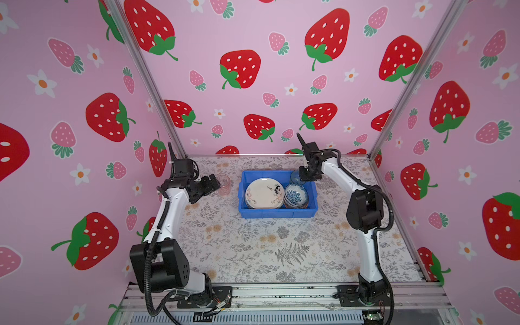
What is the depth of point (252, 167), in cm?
118.2
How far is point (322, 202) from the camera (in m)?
1.028
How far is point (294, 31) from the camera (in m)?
0.781
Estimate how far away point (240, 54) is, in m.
0.843
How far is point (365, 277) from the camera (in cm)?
66.1
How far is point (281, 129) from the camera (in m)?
1.148
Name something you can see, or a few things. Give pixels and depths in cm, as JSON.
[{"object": "blue white speckled bowl", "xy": [295, 195], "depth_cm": 95.7}, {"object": "cream floral plate", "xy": [261, 193], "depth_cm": 102.2}]
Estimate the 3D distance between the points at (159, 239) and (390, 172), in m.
1.147
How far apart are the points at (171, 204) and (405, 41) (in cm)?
106.6
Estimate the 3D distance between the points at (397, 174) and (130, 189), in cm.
126.7
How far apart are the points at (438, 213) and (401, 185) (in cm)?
24.1
